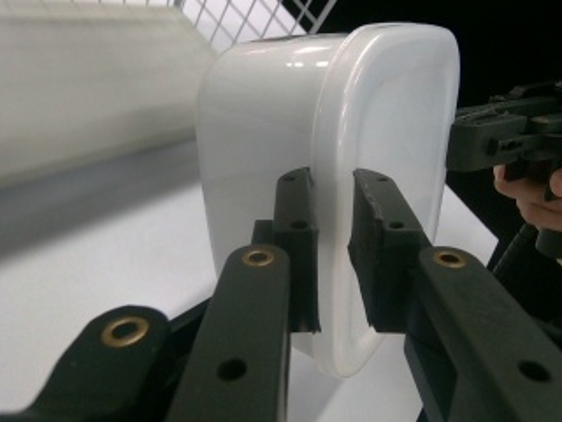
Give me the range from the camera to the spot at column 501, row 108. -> 20.4 centimetres.
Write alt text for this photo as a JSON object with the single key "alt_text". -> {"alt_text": "Black gripper fingers on either side of the rim of a white, rounded container on a white surface, with a hand and another black gripper at the right."}
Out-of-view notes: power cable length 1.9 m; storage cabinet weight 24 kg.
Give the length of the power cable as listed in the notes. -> 1.9 m
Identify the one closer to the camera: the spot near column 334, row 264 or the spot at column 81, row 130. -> The spot near column 334, row 264.
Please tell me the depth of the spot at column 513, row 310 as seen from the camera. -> 5.8 centimetres.
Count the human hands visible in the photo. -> There is one hand partly visible, at the right edge.
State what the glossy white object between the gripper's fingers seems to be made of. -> It seems to be made of plastic.
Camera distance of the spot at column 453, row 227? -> 48.0 centimetres.
